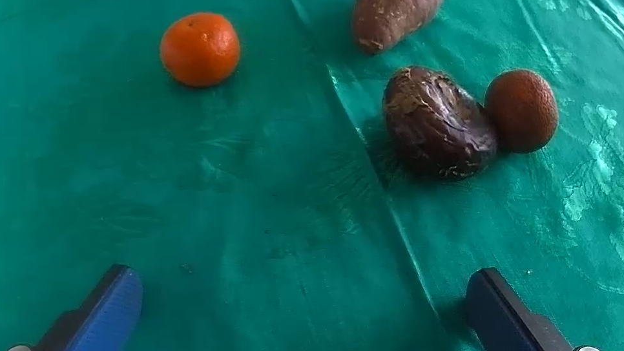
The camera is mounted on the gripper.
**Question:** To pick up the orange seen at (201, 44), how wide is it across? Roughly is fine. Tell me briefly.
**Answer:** Just about 0.03 metres.

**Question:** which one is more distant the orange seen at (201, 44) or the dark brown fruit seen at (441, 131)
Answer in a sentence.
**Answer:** I'd go with the orange.

